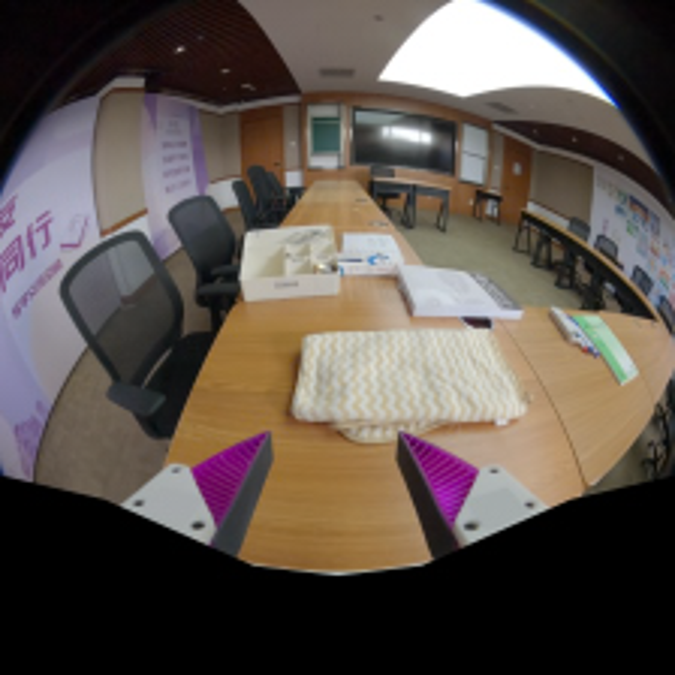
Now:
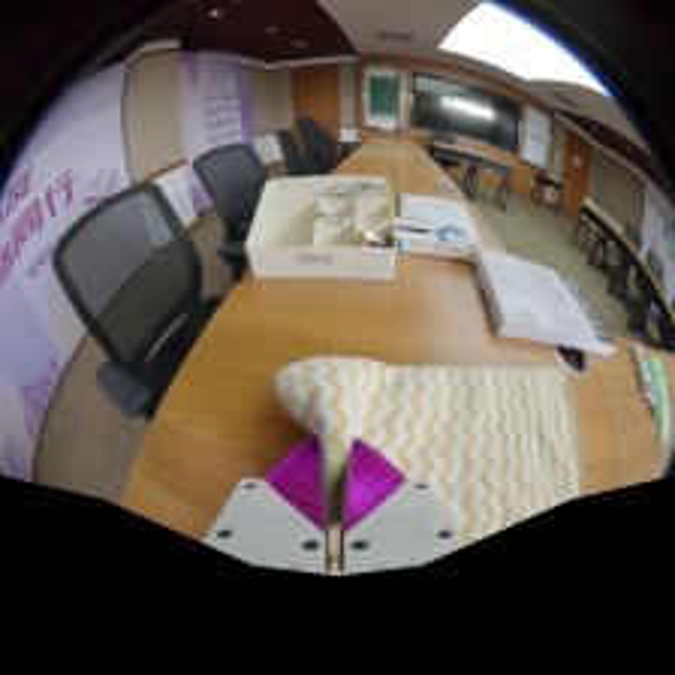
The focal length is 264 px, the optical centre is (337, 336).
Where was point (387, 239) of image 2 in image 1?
[332, 268]
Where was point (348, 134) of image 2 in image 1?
[292, 177]
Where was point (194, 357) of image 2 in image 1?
[216, 350]
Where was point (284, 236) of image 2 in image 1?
[263, 271]
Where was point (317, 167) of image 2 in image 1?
[268, 213]
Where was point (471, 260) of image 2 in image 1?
[394, 275]
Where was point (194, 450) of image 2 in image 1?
[228, 398]
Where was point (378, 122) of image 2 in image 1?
[320, 161]
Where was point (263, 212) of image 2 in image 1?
[247, 255]
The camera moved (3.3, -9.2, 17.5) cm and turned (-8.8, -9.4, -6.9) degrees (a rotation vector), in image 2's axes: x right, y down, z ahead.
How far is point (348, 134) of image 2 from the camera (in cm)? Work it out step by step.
Same point in image 1: (292, 177)
Lens distortion: too large to triangulate
Estimated depth ≈ 406.6 cm
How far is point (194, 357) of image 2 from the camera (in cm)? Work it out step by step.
Same point in image 1: (216, 350)
Lens distortion: too large to triangulate
Estimated depth ≈ 28.6 cm
